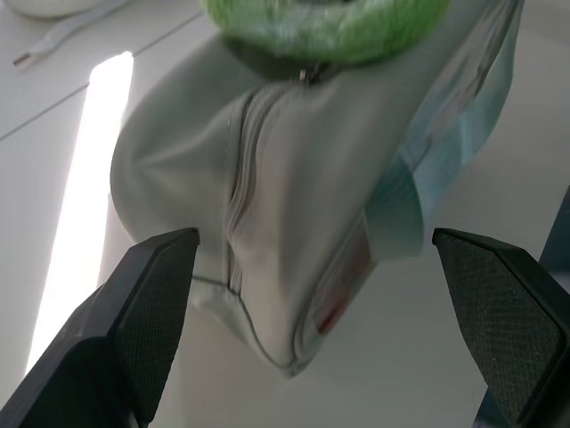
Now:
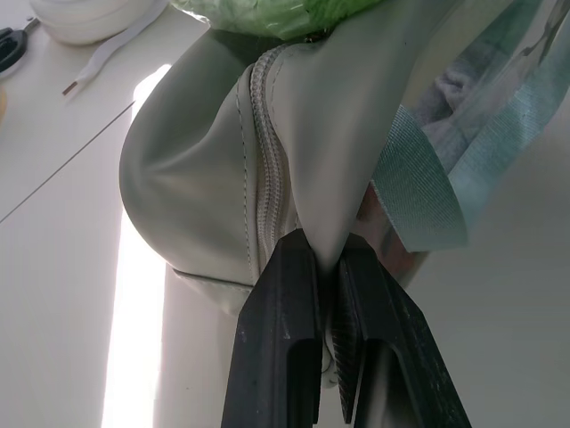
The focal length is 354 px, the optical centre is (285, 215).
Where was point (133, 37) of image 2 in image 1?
[95, 20]
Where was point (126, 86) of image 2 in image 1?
[83, 67]
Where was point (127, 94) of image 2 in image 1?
[83, 75]
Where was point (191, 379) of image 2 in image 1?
hidden
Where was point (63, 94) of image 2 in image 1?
[14, 64]
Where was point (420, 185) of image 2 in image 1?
moved
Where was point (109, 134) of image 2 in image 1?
[61, 110]
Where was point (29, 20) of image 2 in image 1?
out of view
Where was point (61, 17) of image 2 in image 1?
out of view
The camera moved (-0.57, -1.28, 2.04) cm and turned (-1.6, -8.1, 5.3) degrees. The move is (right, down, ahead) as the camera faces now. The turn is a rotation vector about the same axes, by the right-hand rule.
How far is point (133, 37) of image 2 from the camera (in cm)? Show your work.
In image 1: (95, 20)
Lens distortion: small
With the camera's turn undone = (95, 20) rotated by (1.6, 8.1, -5.3) degrees = (137, 36)
Parallax in x = 137 - 133 = 4 px, too small to triangulate
Depth by eye ≈ 35.3 cm
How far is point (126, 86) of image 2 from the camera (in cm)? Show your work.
In image 1: (83, 67)
Lens distortion: small
With the camera's turn undone = (83, 67) rotated by (1.6, 8.1, -5.3) degrees = (131, 82)
Parallax in x = 131 - 126 = 5 px, too small to triangulate
Depth by eye ≈ 32.2 cm
